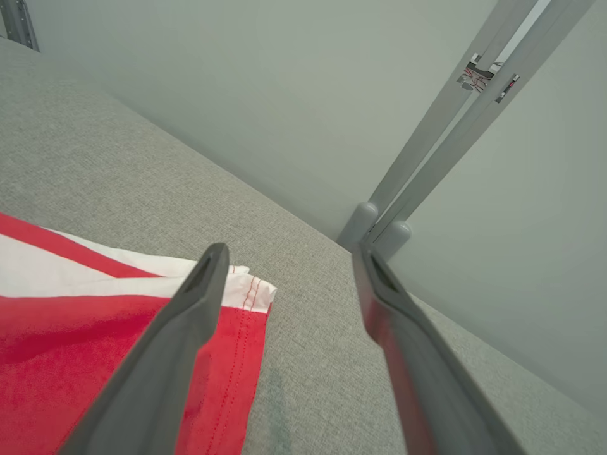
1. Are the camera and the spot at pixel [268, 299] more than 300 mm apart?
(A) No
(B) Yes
A
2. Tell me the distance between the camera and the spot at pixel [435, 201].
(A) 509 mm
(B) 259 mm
A
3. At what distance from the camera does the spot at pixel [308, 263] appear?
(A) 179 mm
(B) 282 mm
B
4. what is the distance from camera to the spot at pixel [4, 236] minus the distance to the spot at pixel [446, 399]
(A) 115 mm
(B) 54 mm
A
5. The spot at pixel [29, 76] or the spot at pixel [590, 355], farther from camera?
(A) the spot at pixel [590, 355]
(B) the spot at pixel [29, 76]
A
